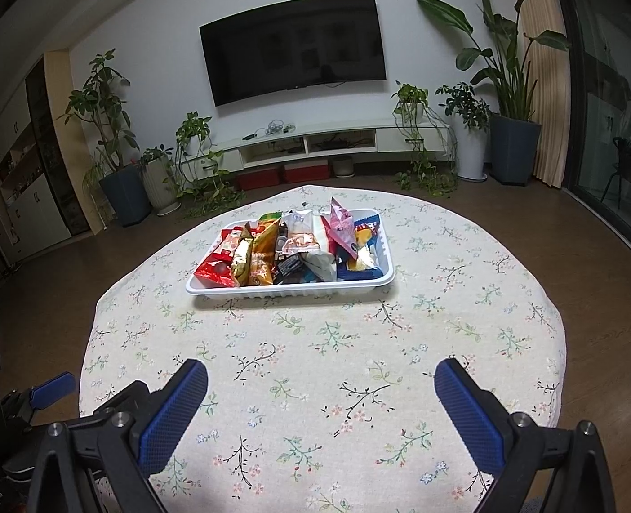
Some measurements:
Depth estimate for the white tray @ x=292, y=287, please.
I'd say 32 cm.
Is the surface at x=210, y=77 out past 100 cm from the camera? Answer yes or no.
Yes.
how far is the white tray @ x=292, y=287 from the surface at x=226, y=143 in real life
Looks like 207 cm.
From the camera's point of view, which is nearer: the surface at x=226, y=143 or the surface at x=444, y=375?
The surface at x=444, y=375 is in front.
